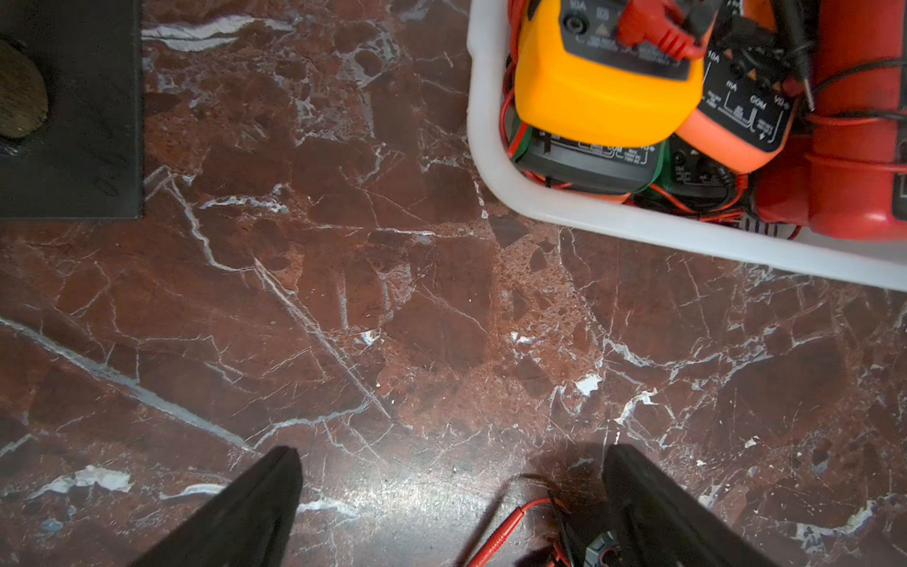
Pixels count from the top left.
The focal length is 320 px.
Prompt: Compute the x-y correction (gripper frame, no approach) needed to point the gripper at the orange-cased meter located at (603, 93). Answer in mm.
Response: Right: 52 mm / up: 93 mm.

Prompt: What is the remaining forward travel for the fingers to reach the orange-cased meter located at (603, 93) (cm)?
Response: 6 cm.

